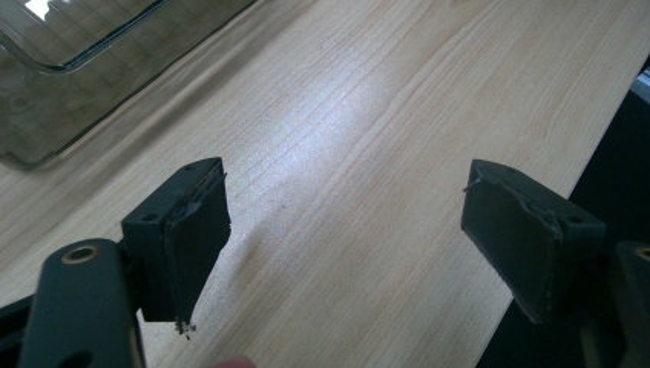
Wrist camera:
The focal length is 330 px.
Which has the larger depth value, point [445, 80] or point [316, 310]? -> point [445, 80]
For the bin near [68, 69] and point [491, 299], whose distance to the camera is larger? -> point [491, 299]
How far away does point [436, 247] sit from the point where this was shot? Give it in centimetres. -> 13.9
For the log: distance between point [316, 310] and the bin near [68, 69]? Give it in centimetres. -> 12.3
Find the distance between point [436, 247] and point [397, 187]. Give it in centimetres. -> 3.0
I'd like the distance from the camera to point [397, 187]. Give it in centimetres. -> 14.6
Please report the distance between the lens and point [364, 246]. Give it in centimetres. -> 13.7
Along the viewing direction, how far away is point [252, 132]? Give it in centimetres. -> 14.8
